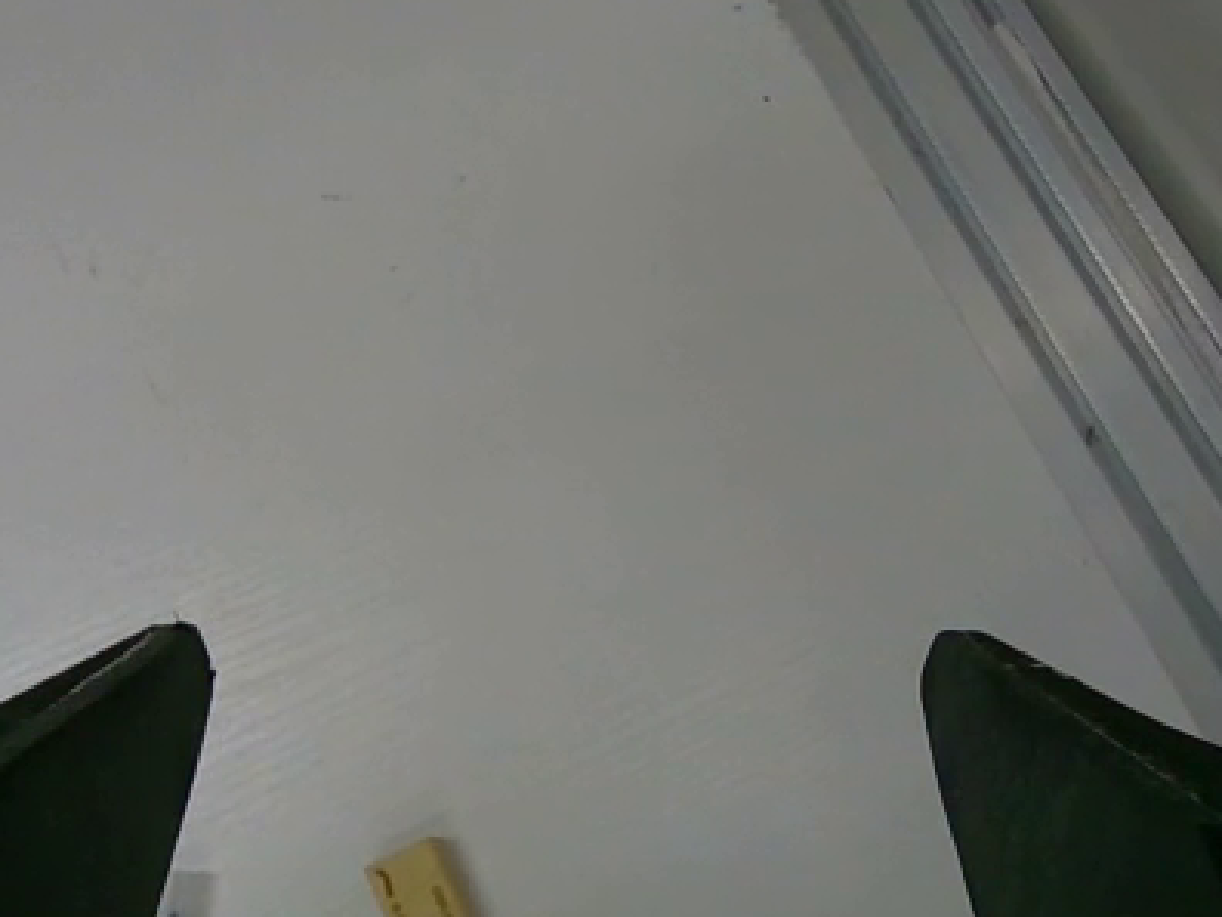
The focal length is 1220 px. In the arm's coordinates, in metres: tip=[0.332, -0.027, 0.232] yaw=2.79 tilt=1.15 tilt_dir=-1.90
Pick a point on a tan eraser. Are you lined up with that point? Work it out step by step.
Tan eraser: pixel (421, 890)
Where the gripper would land if it went straight down: (605, 774)
Error right in the image: about -0.054 m
Error up in the image: about -0.034 m
Image right, in the arm's axes = (cos(yaw), sin(yaw)) = (cos(2.79), sin(2.79)) = (-0.939, 0.344)
Image up, in the arm's axes = (-sin(yaw), cos(yaw)) = (-0.344, -0.939)
Move = error right * image right + error up * image up = -0.054 * (-0.939, 0.344) + (-0.034) * (-0.344, -0.939) = (0.062, 0.013) m
New position = tip + move = (0.332, -0.027) + (0.062, 0.013) = (0.394, -0.014) m
Distance to move = sqrt(0.062^2 + 0.013^2) = 0.063 m
Lined up (within 0.02 m)? 0.063 >= 0.02, so no
